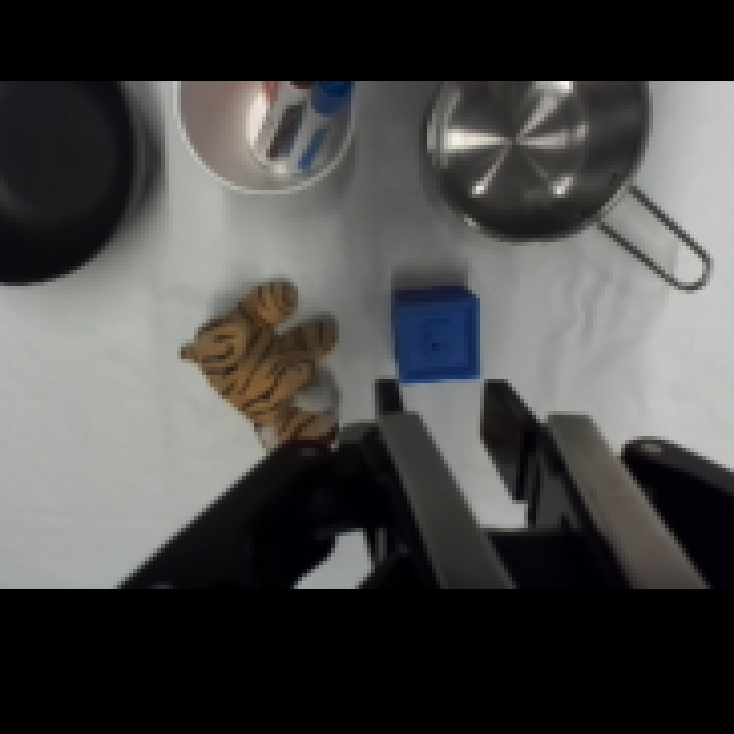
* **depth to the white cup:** 30.4 cm
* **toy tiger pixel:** (268, 364)
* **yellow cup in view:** no
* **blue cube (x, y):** (437, 328)
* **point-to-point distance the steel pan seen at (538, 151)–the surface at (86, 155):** 32.9 cm
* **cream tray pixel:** no cream tray visible
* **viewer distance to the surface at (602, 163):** 32.8 cm
